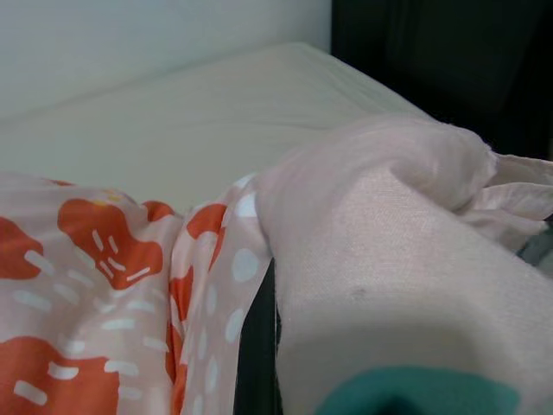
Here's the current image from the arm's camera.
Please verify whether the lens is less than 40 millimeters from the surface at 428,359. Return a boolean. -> false
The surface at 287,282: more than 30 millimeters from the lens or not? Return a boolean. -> true
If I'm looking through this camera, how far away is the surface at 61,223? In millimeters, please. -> Roughly 168 millimeters from the viewpoint.
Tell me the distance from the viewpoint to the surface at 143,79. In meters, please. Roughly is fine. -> Maybe 0.90 meters.
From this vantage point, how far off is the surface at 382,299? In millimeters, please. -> The depth is 72 millimeters.
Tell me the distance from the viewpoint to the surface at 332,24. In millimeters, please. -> 956 millimeters.
